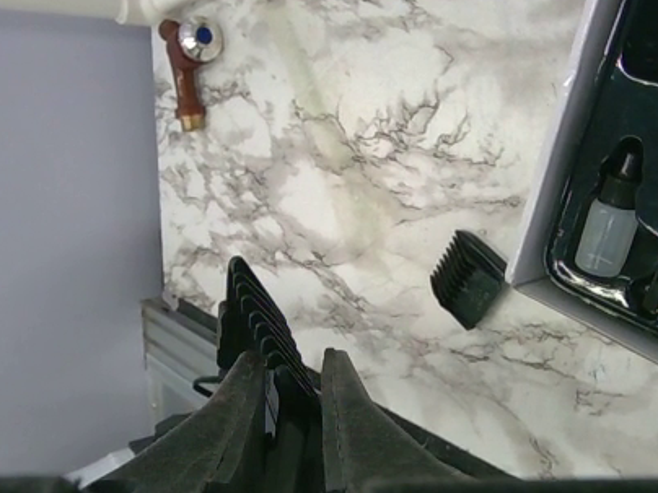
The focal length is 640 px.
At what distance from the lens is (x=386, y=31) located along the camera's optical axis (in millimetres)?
426

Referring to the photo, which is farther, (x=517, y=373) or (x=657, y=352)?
(x=517, y=373)

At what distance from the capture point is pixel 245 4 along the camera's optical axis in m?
0.542

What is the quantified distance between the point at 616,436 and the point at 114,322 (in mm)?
603

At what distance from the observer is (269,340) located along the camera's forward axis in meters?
0.150

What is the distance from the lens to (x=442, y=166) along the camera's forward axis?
0.406 metres

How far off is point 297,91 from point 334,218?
0.104 m

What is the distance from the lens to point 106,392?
78.7 centimetres

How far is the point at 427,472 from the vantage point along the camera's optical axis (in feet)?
0.251

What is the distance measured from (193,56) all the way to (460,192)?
0.292 meters

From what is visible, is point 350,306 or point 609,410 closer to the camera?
point 609,410

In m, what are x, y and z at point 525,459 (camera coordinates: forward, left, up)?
(0.387, -0.121, -0.131)

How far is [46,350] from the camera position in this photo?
2.386 feet

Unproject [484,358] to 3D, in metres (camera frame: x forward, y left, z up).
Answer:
(0.401, -0.098, -0.071)

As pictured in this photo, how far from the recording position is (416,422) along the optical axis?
17.93 inches

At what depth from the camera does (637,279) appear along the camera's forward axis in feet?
0.879

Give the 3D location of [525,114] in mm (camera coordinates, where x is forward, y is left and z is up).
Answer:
(356, -108, 72)

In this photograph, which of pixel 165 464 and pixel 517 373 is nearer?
pixel 165 464

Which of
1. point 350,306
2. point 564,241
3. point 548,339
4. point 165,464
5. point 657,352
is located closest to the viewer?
point 165,464

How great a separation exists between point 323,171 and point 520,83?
181 millimetres

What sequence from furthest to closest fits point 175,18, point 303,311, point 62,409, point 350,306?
point 62,409
point 175,18
point 303,311
point 350,306

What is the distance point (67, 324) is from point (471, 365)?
0.514 m

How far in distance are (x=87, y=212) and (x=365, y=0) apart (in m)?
0.435
